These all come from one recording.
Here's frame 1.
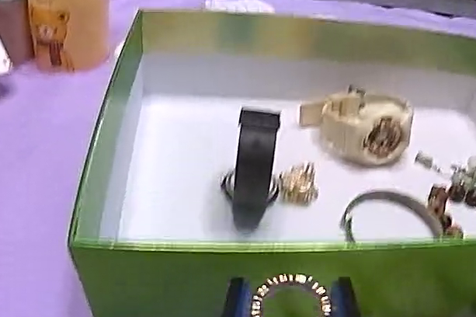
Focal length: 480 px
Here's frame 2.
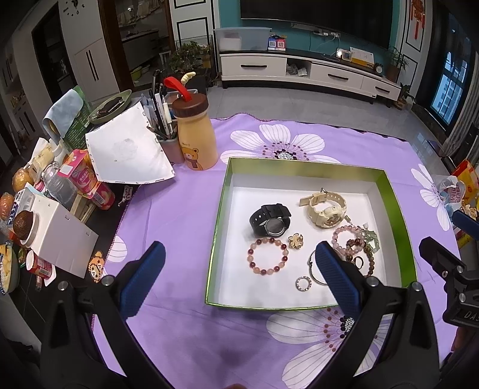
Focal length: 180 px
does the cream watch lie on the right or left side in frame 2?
right

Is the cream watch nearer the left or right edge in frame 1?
right

